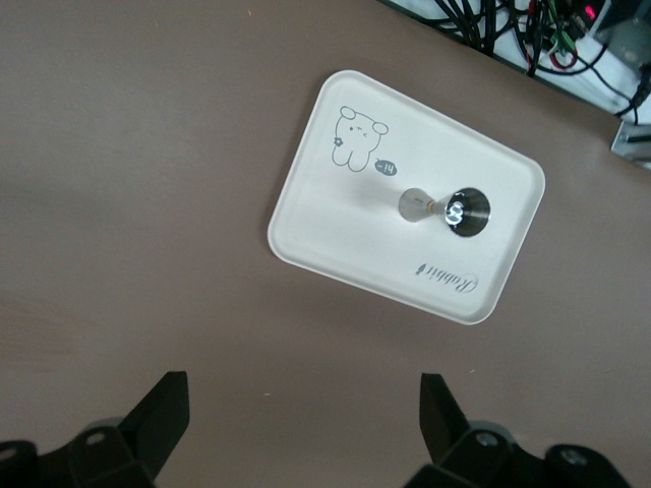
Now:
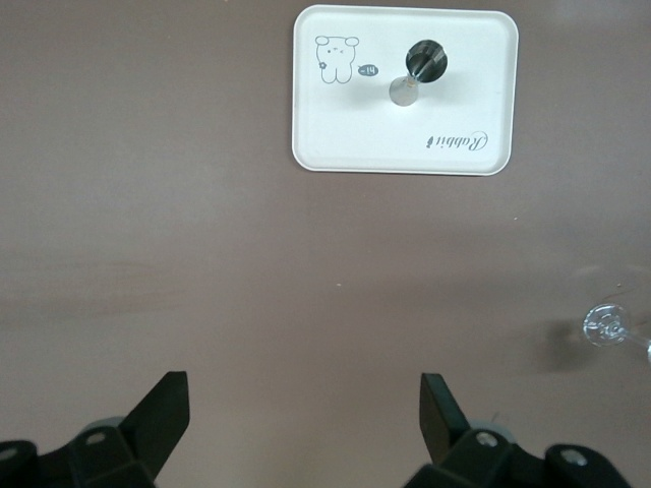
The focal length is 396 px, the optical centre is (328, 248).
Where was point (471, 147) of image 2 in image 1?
[458, 288]
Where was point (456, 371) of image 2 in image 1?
out of view
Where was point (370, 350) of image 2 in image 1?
[277, 473]
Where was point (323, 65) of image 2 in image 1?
[339, 142]
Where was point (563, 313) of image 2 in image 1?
hidden
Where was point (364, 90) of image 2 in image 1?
[373, 188]
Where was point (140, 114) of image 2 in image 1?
[79, 109]
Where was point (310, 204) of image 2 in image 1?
[266, 296]
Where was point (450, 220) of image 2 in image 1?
[410, 355]
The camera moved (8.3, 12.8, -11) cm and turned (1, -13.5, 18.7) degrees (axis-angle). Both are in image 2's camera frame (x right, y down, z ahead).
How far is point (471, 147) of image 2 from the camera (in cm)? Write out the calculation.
Match in image 1: (458, 288)
Lens distortion: small
With the camera's turn undone = (458, 288) rotated by (-1, 13.5, -18.7) degrees = (579, 235)
Parallax in x = 579 - 471 = 108 px
Pixels from centre = 579 - 328 = 251 px
Depth = (focal length × move right - pixels from centre × move ahead) / parallax = (396 × 8.3 - 251 × (-11)) / 108 = (3286.8 - (-2761)) / 108 = 6047.8 / 108 = 56.0 cm
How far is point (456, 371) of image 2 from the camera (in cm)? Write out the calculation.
Match in image 1: out of view, so can't triangulate
Depth by eye ≈ 59.9 cm
